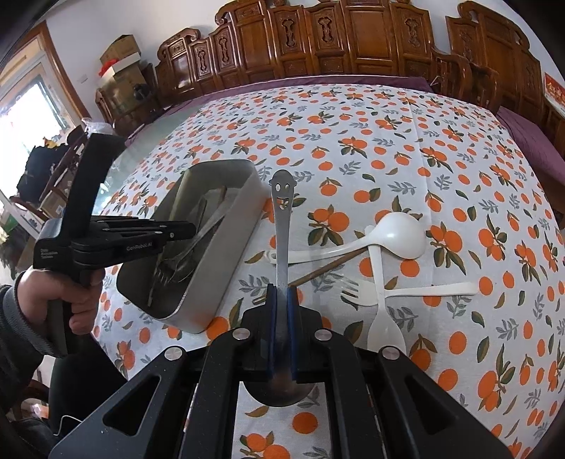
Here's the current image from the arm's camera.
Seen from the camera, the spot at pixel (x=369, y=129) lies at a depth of 331 mm.
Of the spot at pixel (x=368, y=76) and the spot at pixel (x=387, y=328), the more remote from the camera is the spot at pixel (x=368, y=76).
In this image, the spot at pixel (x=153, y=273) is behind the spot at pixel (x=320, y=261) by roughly 35 mm.
